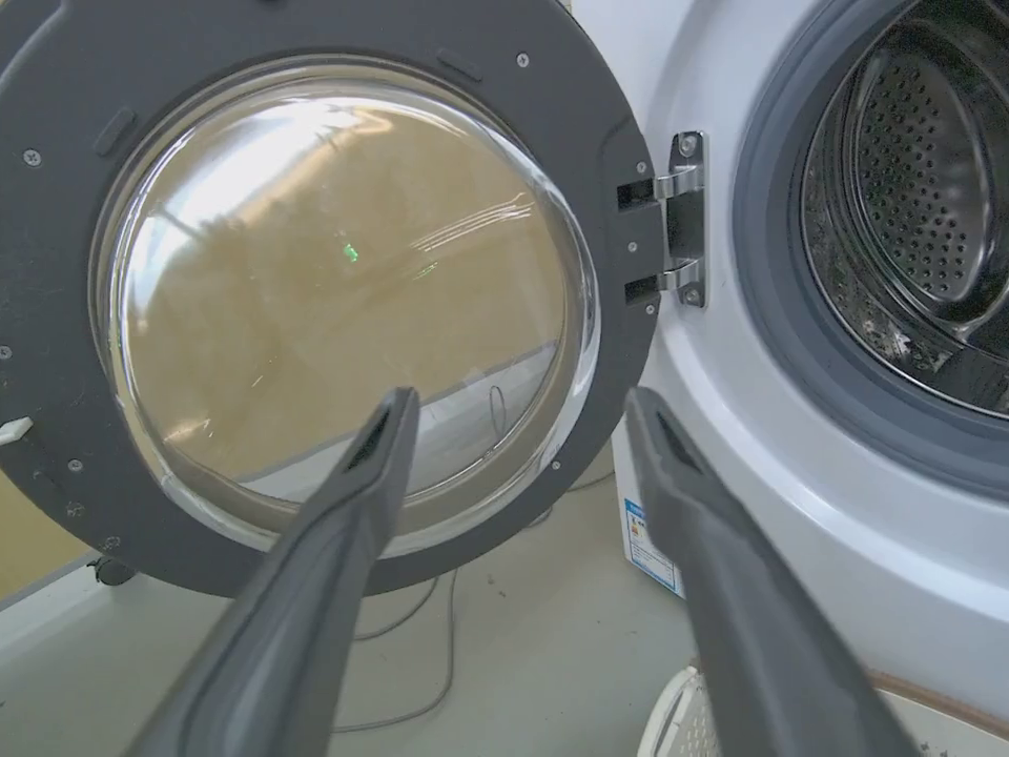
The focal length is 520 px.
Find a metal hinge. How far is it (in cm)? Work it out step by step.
Location: (680, 187)
Edges: (678, 134), (680, 301)
Span in pixels = sqrt((680 - 678)**2 + (301 - 134)**2) = 167 px
Real span ~ 13.4 cm
Distance = focal length * real span / span in pixels = 520 * 13.4 / 167 = 41.7 cm
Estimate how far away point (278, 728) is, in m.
0.05
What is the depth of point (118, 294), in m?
0.27
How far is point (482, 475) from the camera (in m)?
0.37
